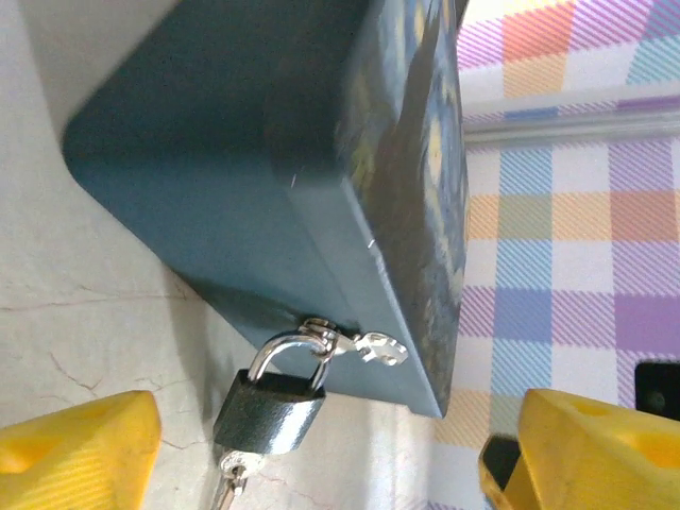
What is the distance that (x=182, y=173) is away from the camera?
0.284 feet

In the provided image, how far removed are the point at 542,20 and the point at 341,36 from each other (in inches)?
24.54

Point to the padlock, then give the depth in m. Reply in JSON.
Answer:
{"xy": [271, 414], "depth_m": 0.139}

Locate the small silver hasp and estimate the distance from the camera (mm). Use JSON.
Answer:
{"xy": [356, 345], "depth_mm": 133}

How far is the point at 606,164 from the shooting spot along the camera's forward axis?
71.3 centimetres

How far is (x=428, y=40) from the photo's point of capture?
0.122 meters

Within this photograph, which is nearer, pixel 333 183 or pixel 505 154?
pixel 333 183

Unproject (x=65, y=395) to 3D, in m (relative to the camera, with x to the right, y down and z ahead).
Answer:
(-0.066, 0.034, 0.101)

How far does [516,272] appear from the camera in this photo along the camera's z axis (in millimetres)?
711

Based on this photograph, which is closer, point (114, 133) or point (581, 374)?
point (114, 133)

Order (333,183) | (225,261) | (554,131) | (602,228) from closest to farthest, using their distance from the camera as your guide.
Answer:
(333,183) < (225,261) < (602,228) < (554,131)

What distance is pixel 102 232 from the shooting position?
0.109m

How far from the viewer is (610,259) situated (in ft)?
2.183

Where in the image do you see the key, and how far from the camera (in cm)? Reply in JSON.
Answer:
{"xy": [226, 483], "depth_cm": 15.9}

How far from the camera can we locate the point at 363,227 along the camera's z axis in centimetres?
8.2

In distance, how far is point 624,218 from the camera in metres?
0.676

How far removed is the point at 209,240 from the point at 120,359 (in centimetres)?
4.4

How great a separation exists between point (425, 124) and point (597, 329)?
0.661m

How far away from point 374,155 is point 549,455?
0.226ft

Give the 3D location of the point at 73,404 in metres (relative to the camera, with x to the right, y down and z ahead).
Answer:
(-0.065, 0.037, 0.103)
